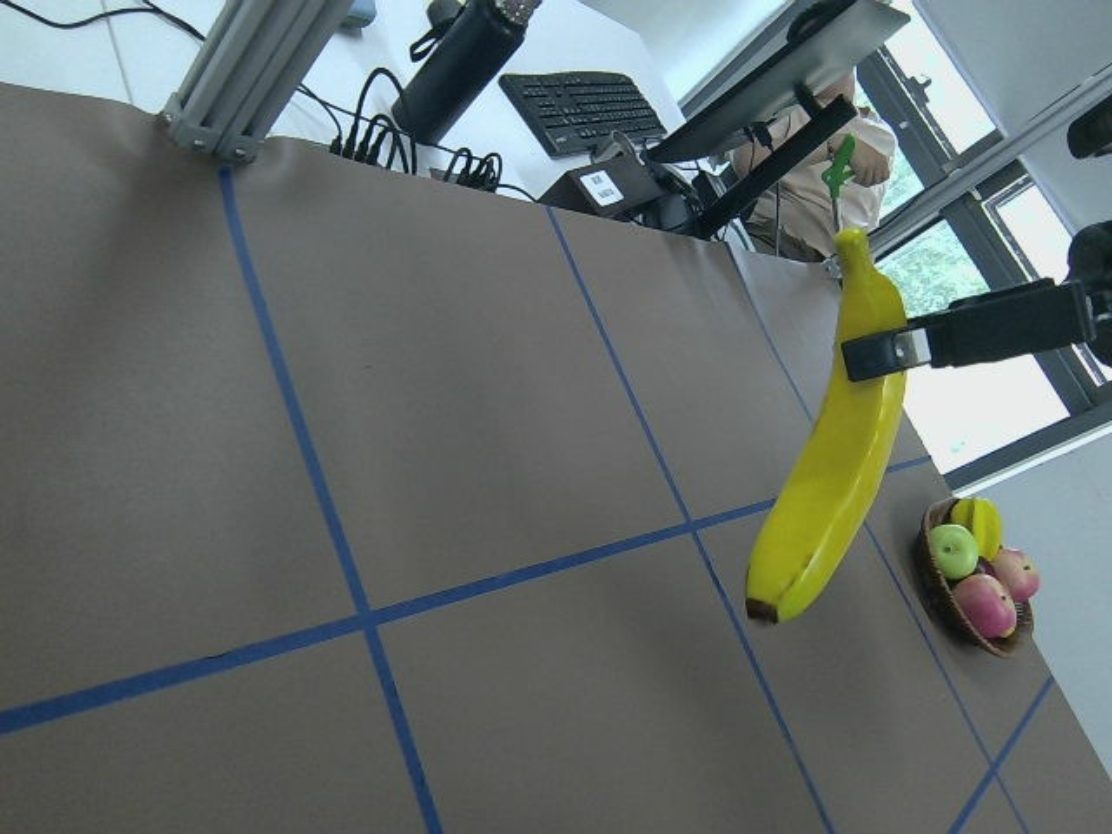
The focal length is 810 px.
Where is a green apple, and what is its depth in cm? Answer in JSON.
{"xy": [956, 551], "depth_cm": 112.9}
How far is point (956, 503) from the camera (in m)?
1.254
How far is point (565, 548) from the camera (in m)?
0.672
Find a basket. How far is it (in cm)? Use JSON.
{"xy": [935, 586], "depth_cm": 113.0}
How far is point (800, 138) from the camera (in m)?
1.230
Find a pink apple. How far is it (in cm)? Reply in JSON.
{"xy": [986, 603], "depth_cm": 110.3}
